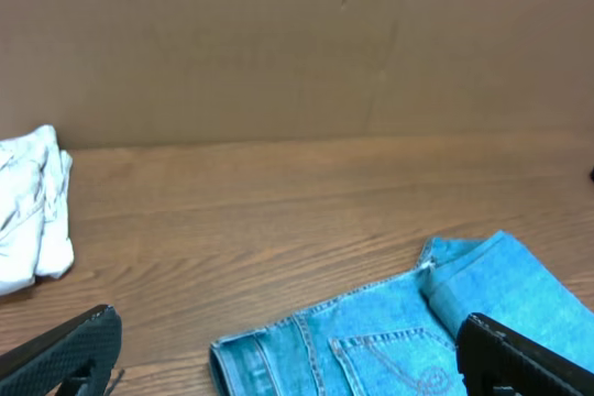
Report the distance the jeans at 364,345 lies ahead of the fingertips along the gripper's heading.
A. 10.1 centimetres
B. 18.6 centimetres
B. 18.6 centimetres
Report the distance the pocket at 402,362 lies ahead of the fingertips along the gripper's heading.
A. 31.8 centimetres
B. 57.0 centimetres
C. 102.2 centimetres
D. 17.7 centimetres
D. 17.7 centimetres
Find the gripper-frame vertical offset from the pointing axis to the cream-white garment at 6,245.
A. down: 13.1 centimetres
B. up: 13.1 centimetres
A. down: 13.1 centimetres
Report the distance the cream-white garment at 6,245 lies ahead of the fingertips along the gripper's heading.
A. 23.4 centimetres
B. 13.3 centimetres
A. 23.4 centimetres
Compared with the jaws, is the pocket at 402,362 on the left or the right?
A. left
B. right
B. right
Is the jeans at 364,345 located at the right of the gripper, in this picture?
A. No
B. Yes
B. Yes
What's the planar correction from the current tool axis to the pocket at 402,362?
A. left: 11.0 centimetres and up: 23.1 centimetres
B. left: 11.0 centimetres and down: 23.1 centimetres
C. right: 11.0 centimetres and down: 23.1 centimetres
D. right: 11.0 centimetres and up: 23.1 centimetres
C. right: 11.0 centimetres and down: 23.1 centimetres
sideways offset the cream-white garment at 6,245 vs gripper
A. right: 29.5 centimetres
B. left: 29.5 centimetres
B. left: 29.5 centimetres
